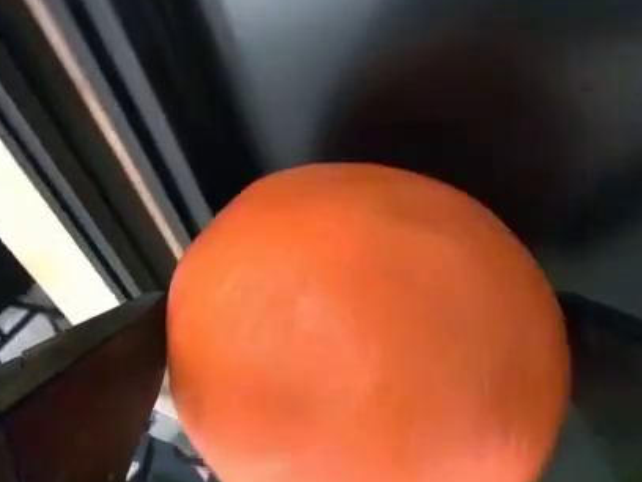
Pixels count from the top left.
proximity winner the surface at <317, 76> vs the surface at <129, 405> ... The surface at <129, 405>.
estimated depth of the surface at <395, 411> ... 75 millimeters.
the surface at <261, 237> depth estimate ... 84 millimeters.
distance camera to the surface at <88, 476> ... 77 millimeters.
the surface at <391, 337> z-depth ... 76 millimeters.
